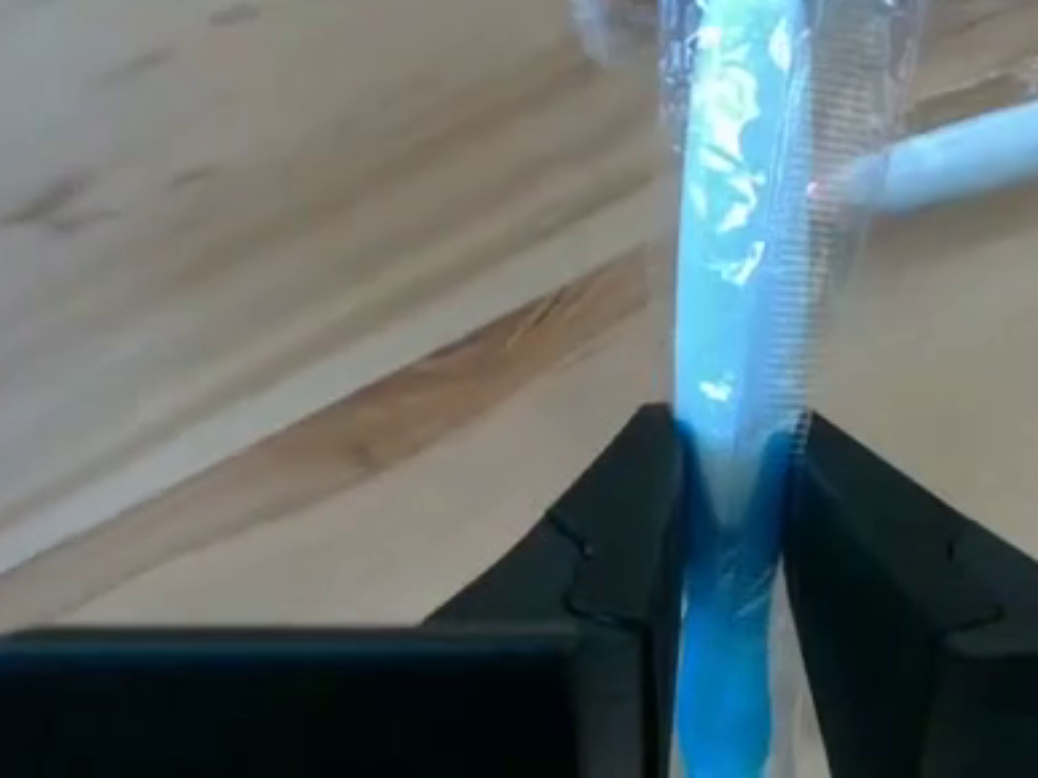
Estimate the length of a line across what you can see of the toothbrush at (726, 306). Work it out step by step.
Physical span ≈ 1.3 cm
Edges: (676, 305), (794, 309)
Apparent span = √((794 - 676)² + (309 - 305)²) = 118 px
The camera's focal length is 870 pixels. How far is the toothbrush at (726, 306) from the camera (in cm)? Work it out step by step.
Depth = focal length × physical span / apparent span = 870 × 1.3 / 118 = 9.6 cm
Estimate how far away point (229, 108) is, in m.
0.142
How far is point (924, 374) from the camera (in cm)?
18.7
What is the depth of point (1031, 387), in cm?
19.5
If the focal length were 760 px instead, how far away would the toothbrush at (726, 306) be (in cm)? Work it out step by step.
Depth = focal length × physical span / apparent span = 760 × 1.3 / 118 = 8.4 cm
